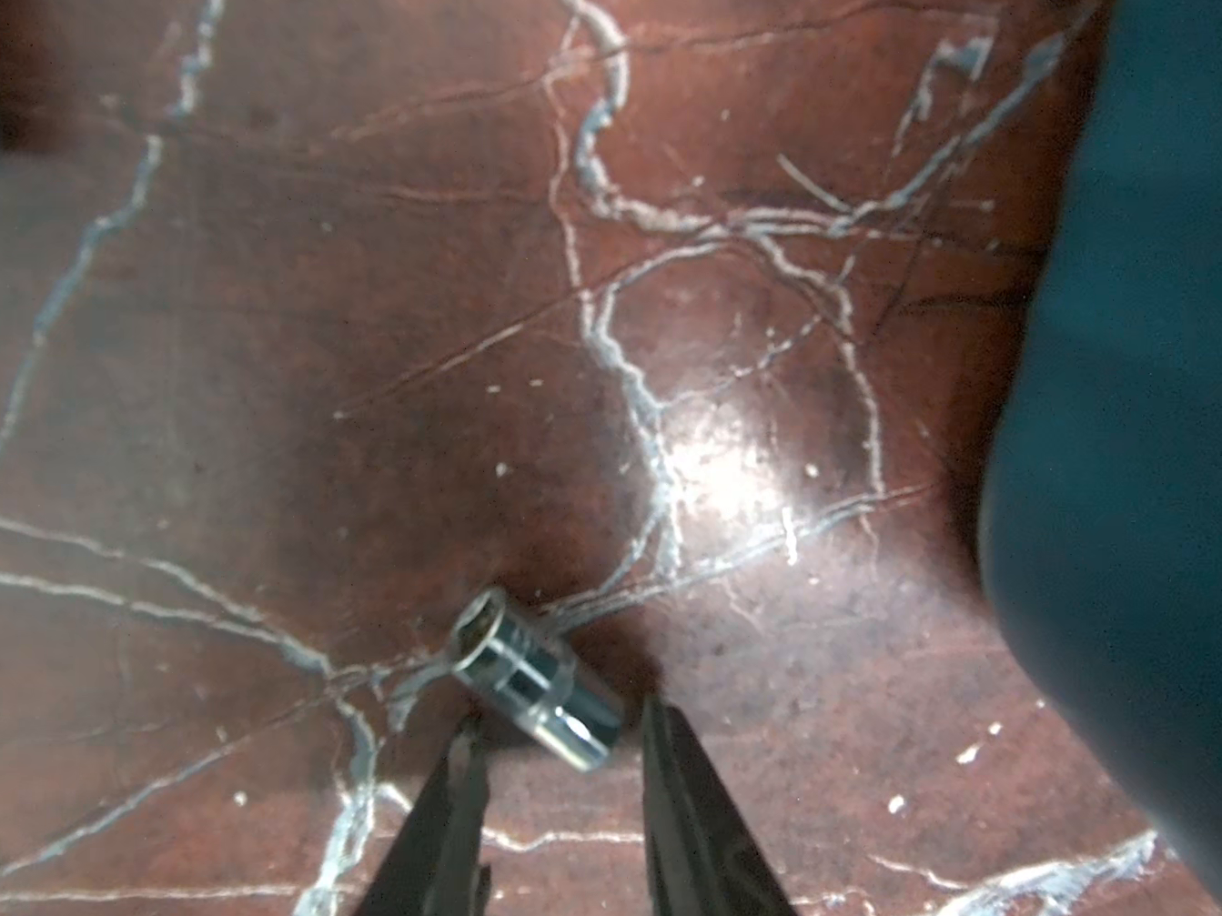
The socket located at column 532, row 688 is at a depth of 3.4 inches.
The longest side of the socket located at column 532, row 688 is approximately 1.2 inches.
